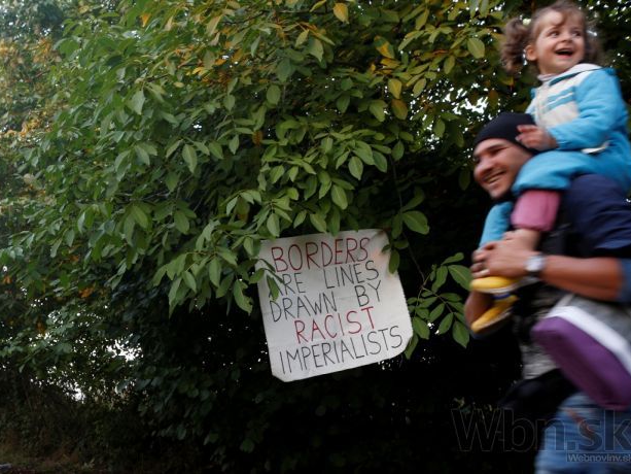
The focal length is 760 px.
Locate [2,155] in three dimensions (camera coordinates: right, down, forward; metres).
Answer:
(-3.27, -0.86, 7.99)

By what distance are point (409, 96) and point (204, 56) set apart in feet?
3.44

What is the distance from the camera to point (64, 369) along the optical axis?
8783mm

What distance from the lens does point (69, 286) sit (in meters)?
5.57

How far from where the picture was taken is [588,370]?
4.48ft

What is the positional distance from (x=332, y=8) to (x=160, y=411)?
3.69 metres

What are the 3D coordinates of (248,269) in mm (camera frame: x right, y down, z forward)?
(-317, 154, 3622)

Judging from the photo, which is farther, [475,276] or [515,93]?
[515,93]

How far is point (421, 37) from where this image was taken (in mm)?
3907

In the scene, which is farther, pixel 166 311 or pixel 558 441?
pixel 166 311

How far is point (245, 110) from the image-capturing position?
3.86m

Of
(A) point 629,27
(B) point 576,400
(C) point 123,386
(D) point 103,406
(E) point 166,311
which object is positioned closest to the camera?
(B) point 576,400

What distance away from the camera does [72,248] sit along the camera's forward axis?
16.0 ft

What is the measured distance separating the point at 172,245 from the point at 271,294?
918 mm

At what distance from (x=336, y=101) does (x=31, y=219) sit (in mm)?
2219

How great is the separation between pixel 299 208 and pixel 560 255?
83.5 inches

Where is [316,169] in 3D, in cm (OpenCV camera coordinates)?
(0, -31, 354)

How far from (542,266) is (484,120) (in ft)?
10.1

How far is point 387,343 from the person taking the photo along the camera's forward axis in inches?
149

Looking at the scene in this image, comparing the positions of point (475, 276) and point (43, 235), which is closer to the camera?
point (475, 276)

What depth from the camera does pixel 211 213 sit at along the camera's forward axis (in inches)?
157

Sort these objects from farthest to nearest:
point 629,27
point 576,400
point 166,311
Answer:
1. point 166,311
2. point 629,27
3. point 576,400

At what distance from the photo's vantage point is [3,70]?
8571mm
